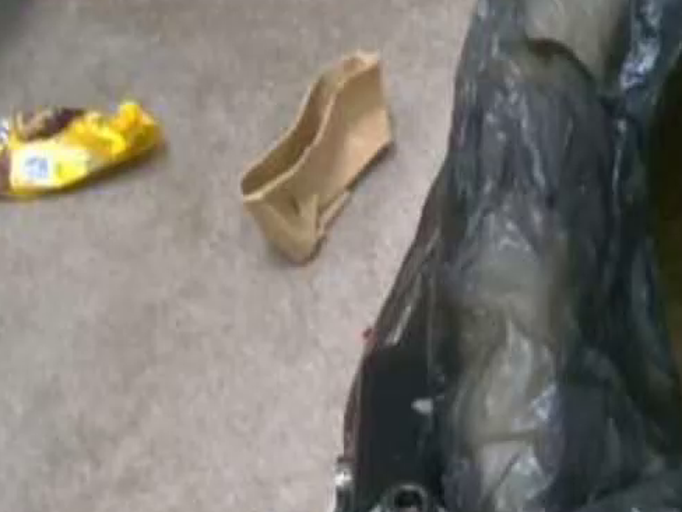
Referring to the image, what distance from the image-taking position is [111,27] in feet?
2.89

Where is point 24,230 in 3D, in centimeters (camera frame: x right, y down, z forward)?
(-29.3, -1.6, 66.4)

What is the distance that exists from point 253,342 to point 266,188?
0.09 metres

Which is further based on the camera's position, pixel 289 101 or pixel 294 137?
pixel 289 101

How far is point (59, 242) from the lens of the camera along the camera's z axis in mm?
650

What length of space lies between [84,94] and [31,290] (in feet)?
0.79

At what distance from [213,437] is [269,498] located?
0.06 m

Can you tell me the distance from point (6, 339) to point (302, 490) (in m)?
0.28

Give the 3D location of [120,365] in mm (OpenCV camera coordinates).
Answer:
(-173, 66, 553)

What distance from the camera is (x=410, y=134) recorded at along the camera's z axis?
70.7 centimetres

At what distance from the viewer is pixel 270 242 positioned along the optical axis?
2.053 feet

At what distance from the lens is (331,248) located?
616 millimetres

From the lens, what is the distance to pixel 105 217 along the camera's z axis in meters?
0.67

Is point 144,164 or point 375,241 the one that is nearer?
point 375,241

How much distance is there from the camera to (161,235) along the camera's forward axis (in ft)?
2.12

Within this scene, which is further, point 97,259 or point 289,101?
point 289,101

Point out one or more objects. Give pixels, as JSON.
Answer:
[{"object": "dark bag", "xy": [545, 298]}]

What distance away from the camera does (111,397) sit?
53.4 cm
